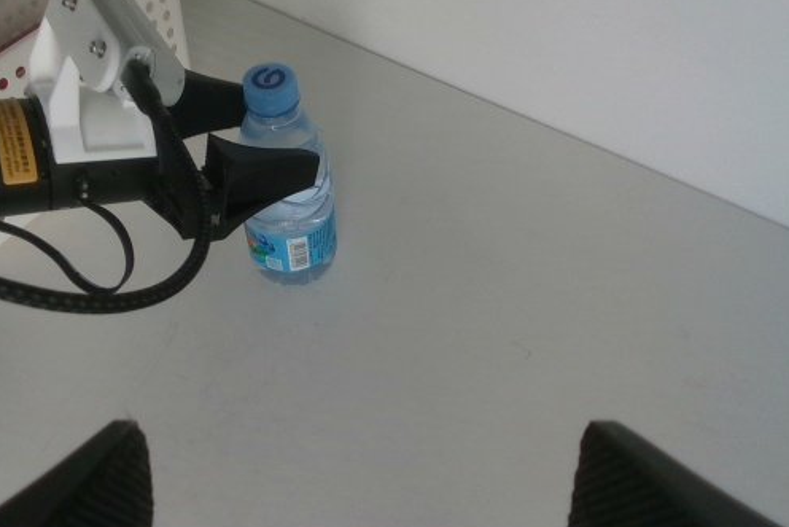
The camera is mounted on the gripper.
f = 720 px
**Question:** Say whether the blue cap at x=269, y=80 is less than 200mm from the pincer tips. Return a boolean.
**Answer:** false

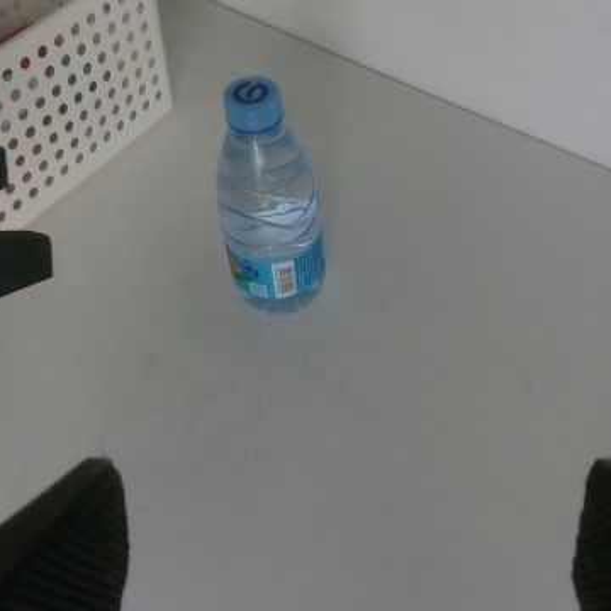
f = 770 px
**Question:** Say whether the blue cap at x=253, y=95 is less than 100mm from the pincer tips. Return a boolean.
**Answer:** false

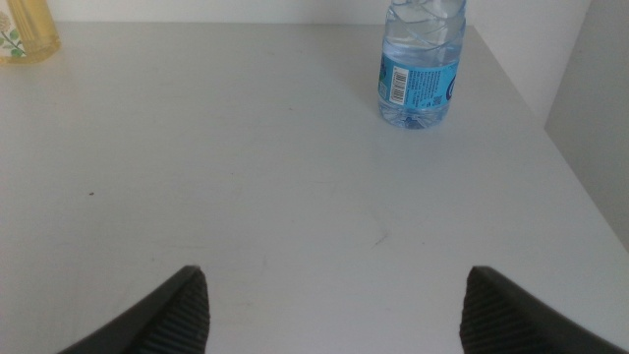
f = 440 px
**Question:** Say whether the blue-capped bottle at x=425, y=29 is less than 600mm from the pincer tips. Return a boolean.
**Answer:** true

